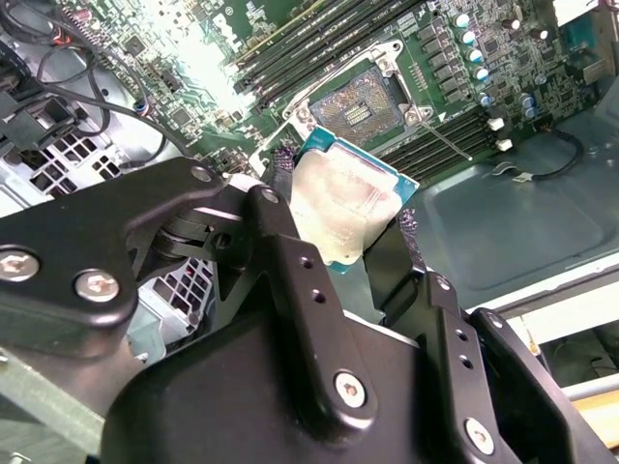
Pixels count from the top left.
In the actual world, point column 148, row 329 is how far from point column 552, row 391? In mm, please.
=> About 315 millimetres.
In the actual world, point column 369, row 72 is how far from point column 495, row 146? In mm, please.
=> About 117 millimetres.
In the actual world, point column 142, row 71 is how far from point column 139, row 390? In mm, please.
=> About 294 millimetres.
